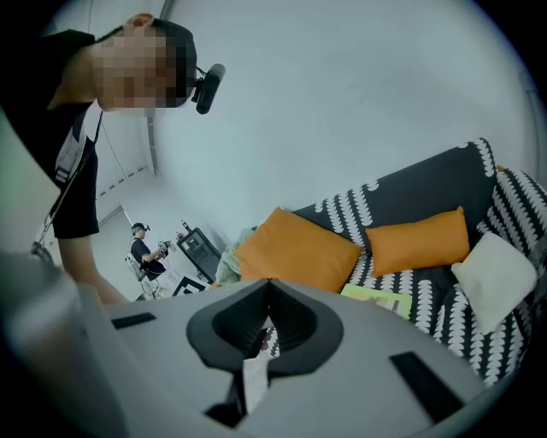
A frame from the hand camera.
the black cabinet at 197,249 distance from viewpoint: 159.5 cm.
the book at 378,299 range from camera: 30.1 cm.
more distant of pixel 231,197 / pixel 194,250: Pixel 194,250.
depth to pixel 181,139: 103.0 cm.
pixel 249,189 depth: 90.0 cm.
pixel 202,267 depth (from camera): 162.9 cm.
